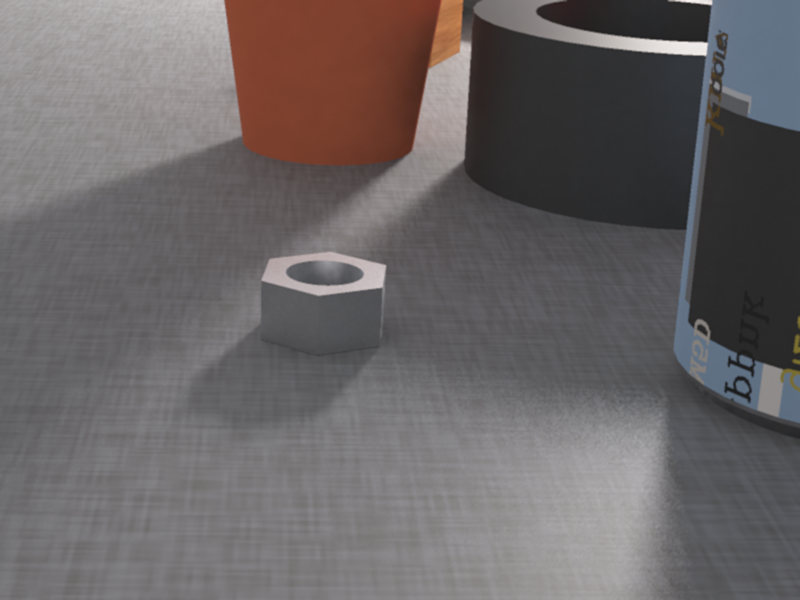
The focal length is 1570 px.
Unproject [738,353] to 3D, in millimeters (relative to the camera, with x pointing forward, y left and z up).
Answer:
(301, -65, -10)

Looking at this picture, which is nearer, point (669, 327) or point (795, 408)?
point (795, 408)

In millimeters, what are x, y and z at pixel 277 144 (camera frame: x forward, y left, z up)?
(478, 37, 47)

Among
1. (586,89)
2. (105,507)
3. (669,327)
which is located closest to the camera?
(105,507)

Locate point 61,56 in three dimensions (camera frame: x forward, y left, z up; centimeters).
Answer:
(61.3, 13.2, 9.5)

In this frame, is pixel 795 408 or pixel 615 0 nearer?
pixel 795 408

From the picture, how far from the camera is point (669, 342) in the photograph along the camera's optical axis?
347 mm

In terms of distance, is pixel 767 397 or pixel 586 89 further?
pixel 586 89

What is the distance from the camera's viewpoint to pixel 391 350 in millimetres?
335

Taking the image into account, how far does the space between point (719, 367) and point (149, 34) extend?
416mm

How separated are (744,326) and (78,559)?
13.2 centimetres

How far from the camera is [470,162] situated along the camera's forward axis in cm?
46.9

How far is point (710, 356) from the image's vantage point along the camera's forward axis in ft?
1.011

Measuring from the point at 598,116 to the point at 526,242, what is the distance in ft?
0.136

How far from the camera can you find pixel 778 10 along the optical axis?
0.918 feet

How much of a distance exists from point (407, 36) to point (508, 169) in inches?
2.14

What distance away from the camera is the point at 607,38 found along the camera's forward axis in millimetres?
430

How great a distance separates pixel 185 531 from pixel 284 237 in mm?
160

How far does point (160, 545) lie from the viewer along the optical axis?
251 millimetres

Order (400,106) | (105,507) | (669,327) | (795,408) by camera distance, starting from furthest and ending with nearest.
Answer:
(400,106), (669,327), (795,408), (105,507)

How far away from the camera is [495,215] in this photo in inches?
17.08

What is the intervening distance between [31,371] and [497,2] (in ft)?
0.727

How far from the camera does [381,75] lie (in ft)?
1.534
